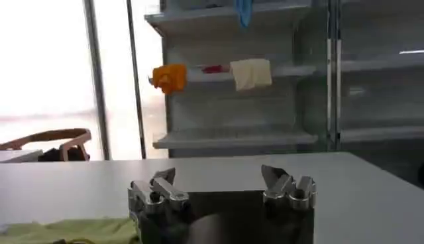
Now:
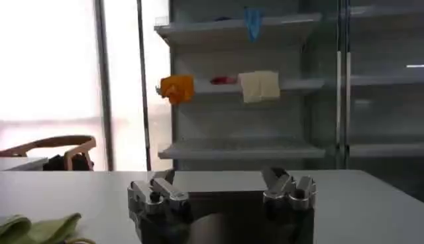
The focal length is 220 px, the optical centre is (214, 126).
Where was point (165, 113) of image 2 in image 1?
[159, 103]
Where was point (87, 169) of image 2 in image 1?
[83, 159]
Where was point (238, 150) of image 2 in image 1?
[231, 138]
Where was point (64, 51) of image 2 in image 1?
[54, 43]
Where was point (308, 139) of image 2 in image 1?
[301, 126]
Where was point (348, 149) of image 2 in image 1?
[339, 135]
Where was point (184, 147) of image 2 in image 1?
[179, 137]
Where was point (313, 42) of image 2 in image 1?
[305, 29]
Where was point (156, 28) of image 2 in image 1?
[146, 17]
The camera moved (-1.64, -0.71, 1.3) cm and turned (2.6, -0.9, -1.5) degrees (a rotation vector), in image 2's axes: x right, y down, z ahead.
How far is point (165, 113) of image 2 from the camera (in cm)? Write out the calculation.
In image 1: (159, 103)
Lens distortion: small
With the camera's turn undone = (159, 103) rotated by (-2.6, 0.9, 1.5) degrees = (163, 112)
Disparity in x = 163 - 165 = -2 px, too small to triangulate
Depth by eye ≈ 180.3 cm
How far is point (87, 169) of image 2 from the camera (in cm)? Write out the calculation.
In image 1: (83, 159)
Lens distortion: small
With the camera's turn undone = (83, 159) rotated by (-2.6, 0.9, 1.5) degrees = (86, 166)
Disparity in y = 166 - 169 = -3 px, too small to triangulate
Depth by eye ≈ 168.1 cm
